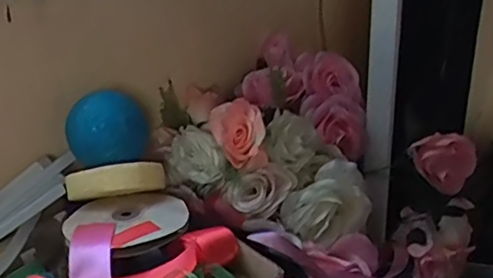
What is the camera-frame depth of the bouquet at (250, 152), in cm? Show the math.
Edge pixels: (154, 140), (365, 140)
Physical span across the line of sight ~ 25.7 cm
Span in pixels = 365 - 154 = 211 px
Focal length ~ 580 px
Depth = focal length * physical span / span in pixels = 580 * 25.7 / 211 = 70.6 cm
